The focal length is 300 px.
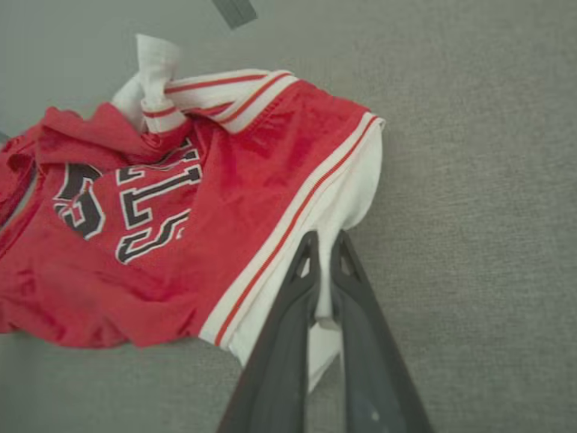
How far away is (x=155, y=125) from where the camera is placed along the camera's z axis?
21.9 cm

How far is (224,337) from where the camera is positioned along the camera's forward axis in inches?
6.49

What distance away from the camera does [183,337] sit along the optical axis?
7.68 inches

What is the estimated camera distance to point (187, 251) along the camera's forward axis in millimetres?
194

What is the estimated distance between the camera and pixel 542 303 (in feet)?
0.382

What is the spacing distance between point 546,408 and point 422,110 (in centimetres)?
16.1

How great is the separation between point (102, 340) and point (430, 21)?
13.23 inches

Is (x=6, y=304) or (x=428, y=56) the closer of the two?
(x=428, y=56)

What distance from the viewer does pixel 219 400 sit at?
17.1 cm

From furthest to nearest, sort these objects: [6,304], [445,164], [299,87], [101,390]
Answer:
1. [6,304]
2. [101,390]
3. [299,87]
4. [445,164]

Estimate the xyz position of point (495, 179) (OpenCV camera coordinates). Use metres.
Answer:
(0.106, -0.019, 0.143)

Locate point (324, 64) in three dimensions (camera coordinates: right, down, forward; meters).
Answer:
(0.030, -0.124, 0.239)

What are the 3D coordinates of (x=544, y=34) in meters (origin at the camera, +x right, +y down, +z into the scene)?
(0.158, -0.113, 0.165)

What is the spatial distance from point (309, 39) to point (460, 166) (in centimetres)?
18.9

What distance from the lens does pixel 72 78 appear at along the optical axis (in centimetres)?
85.7

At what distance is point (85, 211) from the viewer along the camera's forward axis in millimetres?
228

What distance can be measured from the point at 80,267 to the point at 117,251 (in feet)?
0.133

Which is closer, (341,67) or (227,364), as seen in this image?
(227,364)

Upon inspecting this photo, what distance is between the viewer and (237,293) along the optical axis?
17.2 centimetres

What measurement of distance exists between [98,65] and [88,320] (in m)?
0.838

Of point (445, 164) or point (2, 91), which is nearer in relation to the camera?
point (445, 164)

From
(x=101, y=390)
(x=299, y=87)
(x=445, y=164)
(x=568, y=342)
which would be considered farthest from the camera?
(x=101, y=390)

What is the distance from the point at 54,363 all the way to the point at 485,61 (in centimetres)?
38.9
